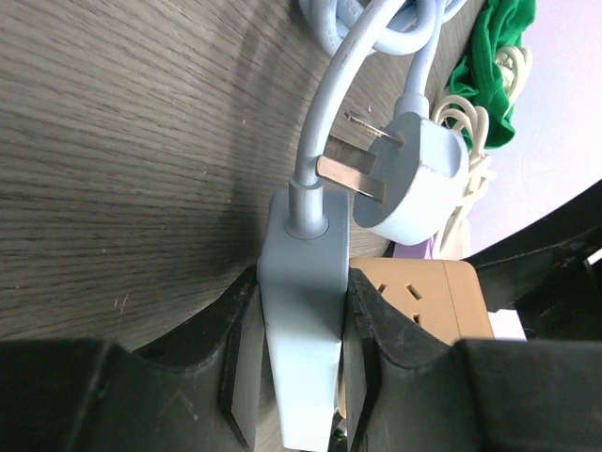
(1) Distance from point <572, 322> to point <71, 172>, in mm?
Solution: 220 mm.
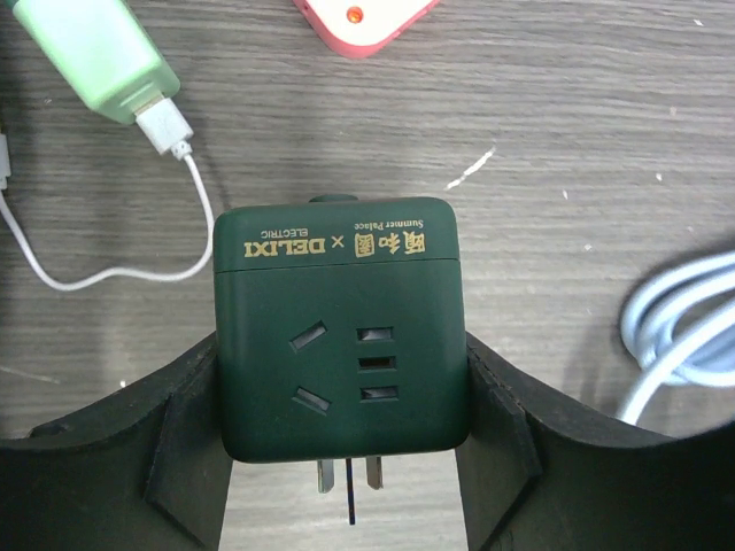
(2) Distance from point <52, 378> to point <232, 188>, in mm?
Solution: 100 mm.
